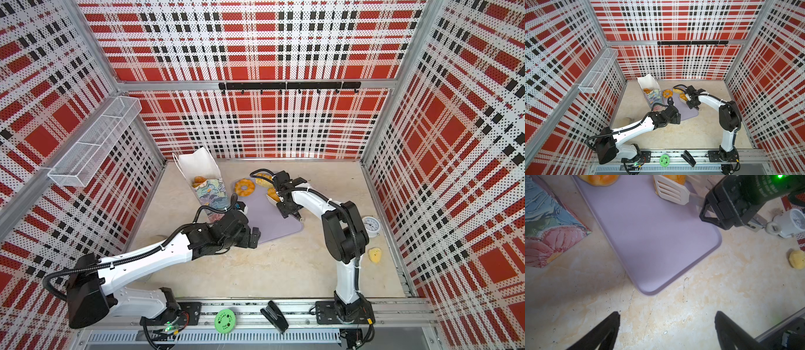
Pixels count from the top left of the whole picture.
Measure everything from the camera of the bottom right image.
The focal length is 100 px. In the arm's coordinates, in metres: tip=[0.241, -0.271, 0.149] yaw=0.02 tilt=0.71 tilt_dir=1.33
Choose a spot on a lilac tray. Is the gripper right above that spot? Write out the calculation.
Lilac tray: at (653, 235)
Spot straight below the gripper: (652, 298)
Error right in the picture ≈ -0.002 m
Error up in the picture ≈ 0.142 m
Picture right, in the arm's axes = (cos(yaw), sin(yaw)) = (cos(0.02), sin(0.02)) = (1.000, 0.020)
Picture up, in the arm's axes = (-sin(yaw), cos(yaw)) = (-0.020, 1.000)
Move = error right × picture right + error up × picture up = -0.002 × (1.000, 0.020) + 0.142 × (-0.020, 1.000) = (-0.005, 0.142) m
Goal = tip + move = (0.241, -0.271) + (-0.005, 0.142) = (0.236, -0.129) m
Distance to move = √((-0.005)² + 0.142²) = 0.142 m
Lined up (within 0.02 m)? 0.142 ≥ 0.02, so no
